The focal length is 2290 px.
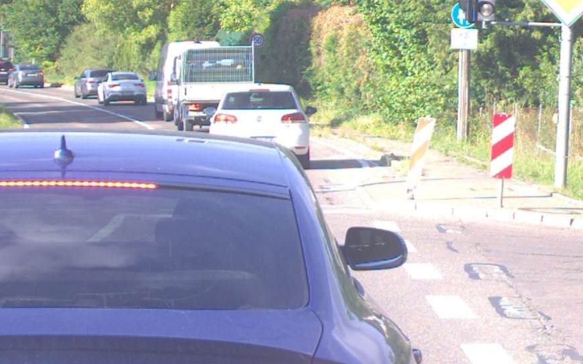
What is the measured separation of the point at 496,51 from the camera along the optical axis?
52320 mm

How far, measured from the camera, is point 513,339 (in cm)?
1396

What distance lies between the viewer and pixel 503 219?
26.3m

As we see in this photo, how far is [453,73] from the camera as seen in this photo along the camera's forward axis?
183ft

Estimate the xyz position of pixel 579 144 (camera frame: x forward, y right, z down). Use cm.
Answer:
(4373, 552, -72)

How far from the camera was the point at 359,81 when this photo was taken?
238ft

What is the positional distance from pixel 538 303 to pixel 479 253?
15.4 feet

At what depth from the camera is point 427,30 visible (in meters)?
56.1

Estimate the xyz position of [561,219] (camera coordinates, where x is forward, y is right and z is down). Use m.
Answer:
(25.79, 3.05, 0.42)

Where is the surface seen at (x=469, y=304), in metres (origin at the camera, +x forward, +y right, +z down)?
(16.07, 1.25, 0.85)

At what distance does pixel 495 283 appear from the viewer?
58.4 ft

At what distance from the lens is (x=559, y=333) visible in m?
14.4

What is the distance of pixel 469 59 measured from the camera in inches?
2140
